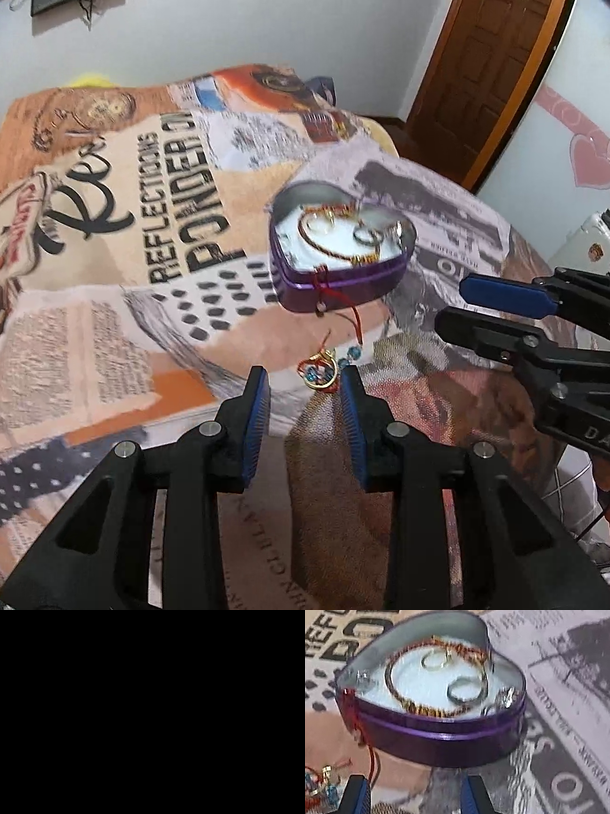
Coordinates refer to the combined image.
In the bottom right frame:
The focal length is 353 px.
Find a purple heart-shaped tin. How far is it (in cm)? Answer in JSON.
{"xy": [451, 744], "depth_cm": 16.5}
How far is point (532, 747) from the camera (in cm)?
17.9
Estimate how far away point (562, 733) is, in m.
0.181
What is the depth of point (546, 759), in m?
0.171
